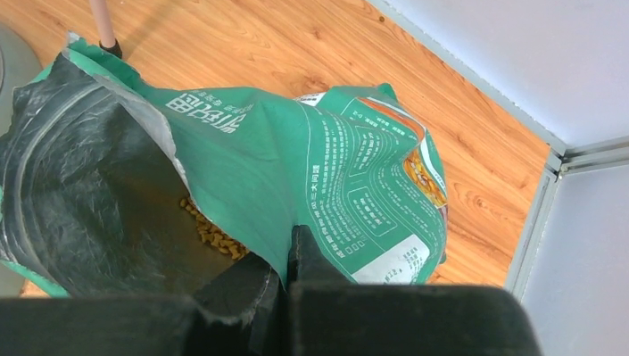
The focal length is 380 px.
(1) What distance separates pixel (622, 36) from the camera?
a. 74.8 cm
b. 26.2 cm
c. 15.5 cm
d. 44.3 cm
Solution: d. 44.3 cm
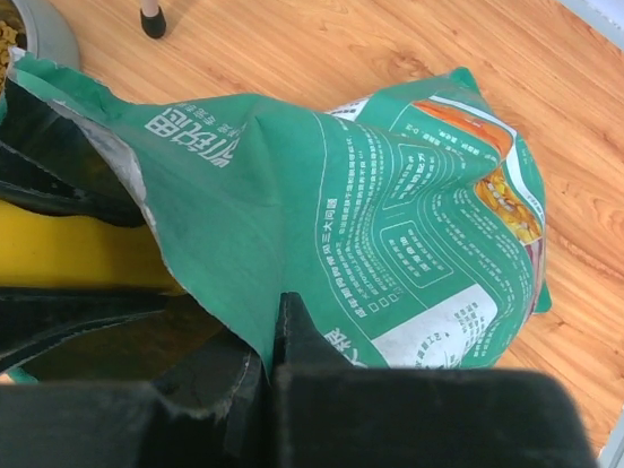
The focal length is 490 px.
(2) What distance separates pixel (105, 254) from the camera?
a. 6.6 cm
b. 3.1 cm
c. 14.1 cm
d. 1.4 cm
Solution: c. 14.1 cm
